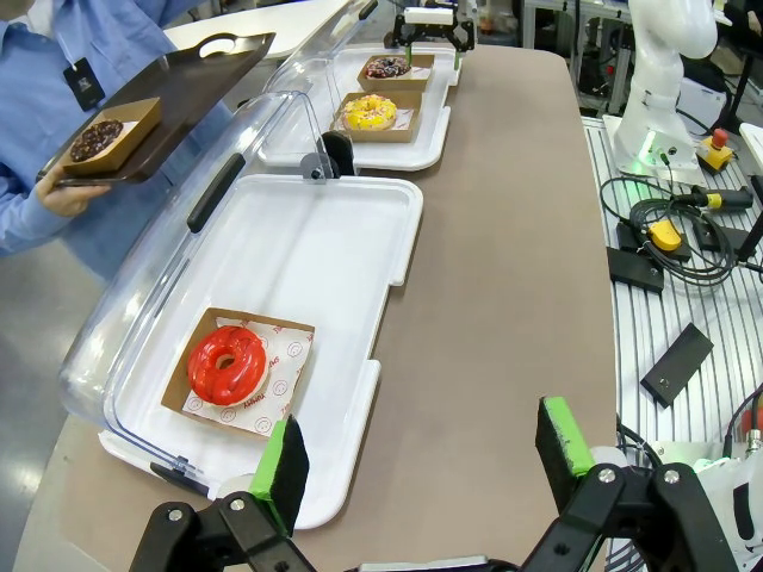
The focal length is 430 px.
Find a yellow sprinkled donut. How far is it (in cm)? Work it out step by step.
Location: (372, 112)
Edge pixels: (343, 112), (396, 112)
Size in the image = 396 − 343 = 53 px
Actual size ≈ 9.0 cm
Distance = focal length × actual size ÷ size in the image = 430 × 9.0 ÷ 53 = 73.0 cm
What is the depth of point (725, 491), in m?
0.316
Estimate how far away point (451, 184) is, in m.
0.616
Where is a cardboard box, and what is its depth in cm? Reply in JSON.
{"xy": [407, 82], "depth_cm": 75.9}
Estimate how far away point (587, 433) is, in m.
0.383
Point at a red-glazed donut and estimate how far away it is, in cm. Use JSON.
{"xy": [223, 381], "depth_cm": 41.7}
